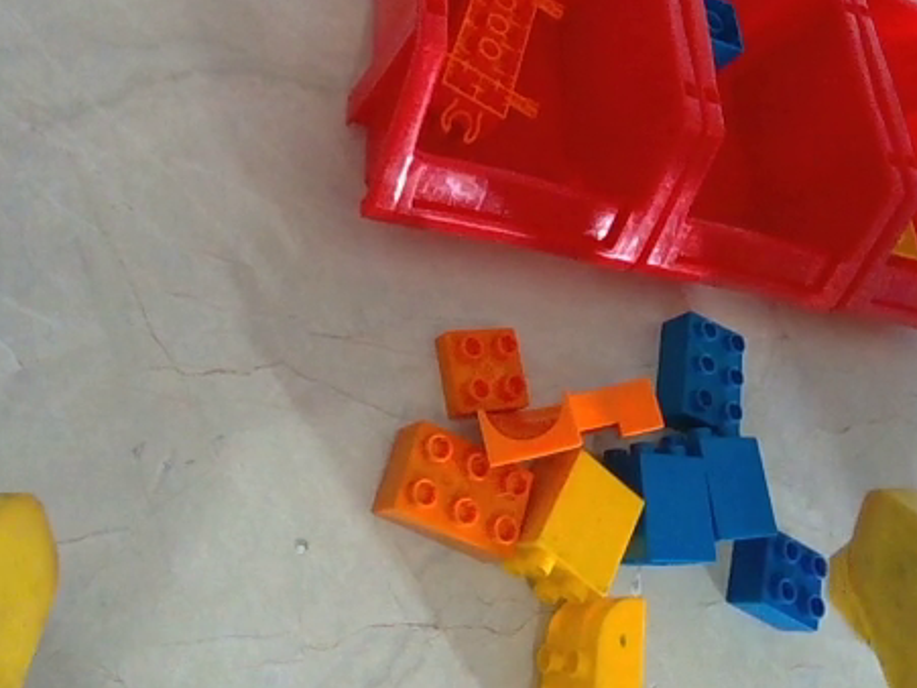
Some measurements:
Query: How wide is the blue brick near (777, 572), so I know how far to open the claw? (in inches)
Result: 1.5
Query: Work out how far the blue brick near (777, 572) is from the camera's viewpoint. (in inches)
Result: 12.6
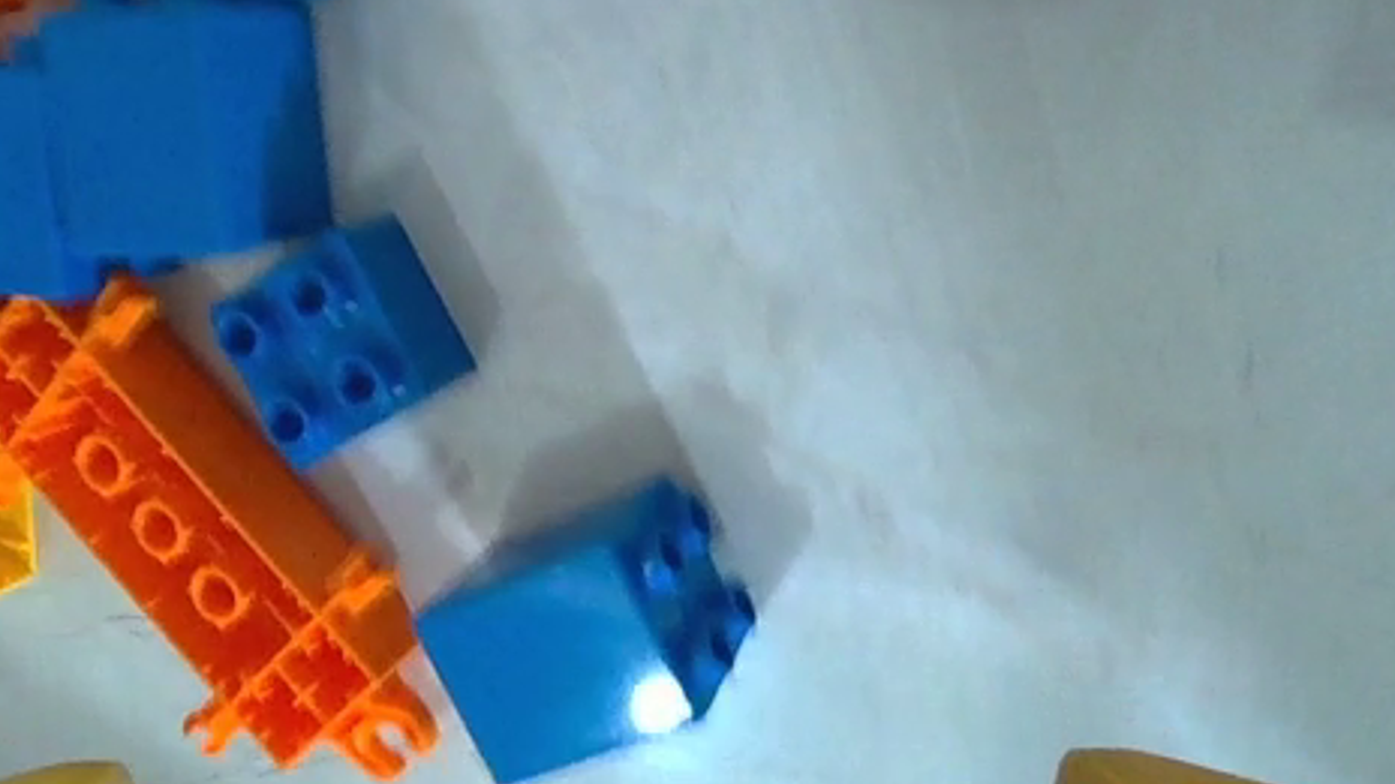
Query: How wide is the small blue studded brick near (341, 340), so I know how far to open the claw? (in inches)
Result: 1.4
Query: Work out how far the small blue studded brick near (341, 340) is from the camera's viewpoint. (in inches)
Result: 7.6
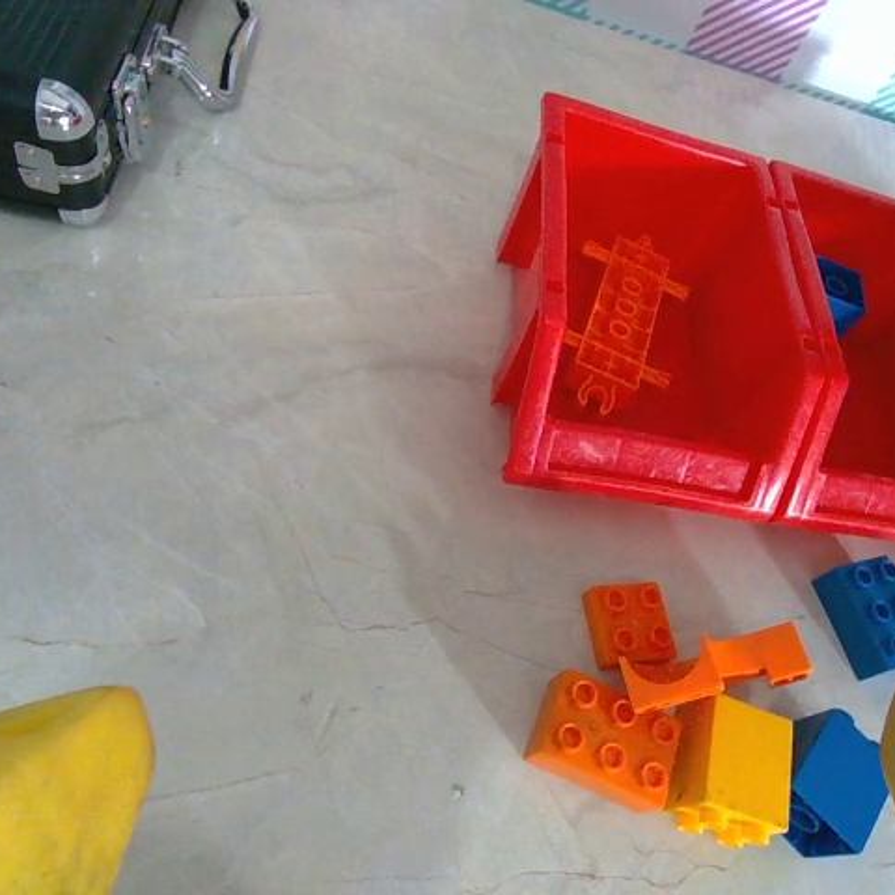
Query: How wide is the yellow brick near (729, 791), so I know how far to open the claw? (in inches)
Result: 1.5
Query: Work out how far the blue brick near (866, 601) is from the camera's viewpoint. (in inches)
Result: 12.6
